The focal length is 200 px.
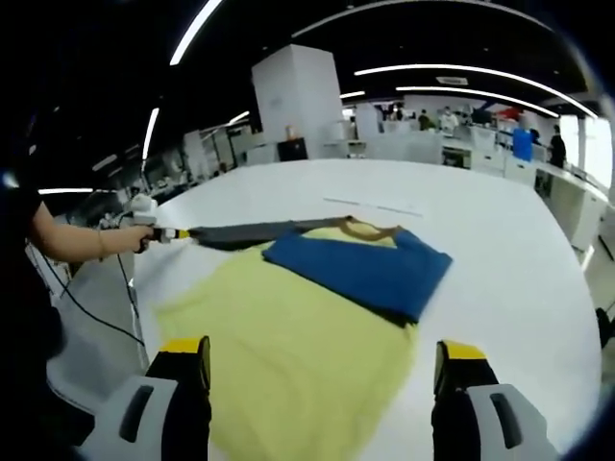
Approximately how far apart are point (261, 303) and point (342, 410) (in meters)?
0.182

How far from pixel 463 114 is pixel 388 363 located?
6029 mm

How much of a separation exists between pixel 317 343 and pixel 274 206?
1.594 feet

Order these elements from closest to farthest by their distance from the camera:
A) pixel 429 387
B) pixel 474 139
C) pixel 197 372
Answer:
pixel 197 372, pixel 429 387, pixel 474 139

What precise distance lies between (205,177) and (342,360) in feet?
18.432

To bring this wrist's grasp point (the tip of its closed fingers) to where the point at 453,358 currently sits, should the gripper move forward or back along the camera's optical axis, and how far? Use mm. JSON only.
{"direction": "back", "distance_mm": 58}

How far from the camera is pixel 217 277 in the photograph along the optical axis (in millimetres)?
345

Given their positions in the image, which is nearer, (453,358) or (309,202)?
(453,358)

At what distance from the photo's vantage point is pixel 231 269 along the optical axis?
0.356 metres

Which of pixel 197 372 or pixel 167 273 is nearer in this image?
pixel 197 372

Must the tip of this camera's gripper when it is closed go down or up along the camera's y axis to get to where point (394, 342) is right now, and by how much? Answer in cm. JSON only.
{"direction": "down", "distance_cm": 4.5}

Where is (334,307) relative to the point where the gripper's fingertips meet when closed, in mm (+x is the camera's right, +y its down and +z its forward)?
(10, 21, 119)

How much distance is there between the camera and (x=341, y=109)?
3002 millimetres

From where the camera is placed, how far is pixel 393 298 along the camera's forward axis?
0.237 metres

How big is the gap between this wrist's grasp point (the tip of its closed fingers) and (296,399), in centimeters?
10.1

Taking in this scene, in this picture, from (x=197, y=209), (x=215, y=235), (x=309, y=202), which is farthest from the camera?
(x=197, y=209)

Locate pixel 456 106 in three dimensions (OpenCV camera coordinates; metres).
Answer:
(3.636, -3.661, 3.437)

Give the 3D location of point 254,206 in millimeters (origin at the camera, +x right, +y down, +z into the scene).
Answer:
(-213, -132, 657)

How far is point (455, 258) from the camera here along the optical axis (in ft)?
0.936

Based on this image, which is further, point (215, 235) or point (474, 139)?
point (474, 139)

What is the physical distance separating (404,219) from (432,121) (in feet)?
17.546

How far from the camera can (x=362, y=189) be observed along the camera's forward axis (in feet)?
1.992

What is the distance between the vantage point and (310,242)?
0.380 m

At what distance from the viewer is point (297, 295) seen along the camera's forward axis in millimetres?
277

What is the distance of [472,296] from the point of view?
8.45 inches

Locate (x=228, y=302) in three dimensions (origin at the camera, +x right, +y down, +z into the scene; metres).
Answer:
(-0.138, 0.086, 0.288)

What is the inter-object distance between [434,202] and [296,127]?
9.413 feet
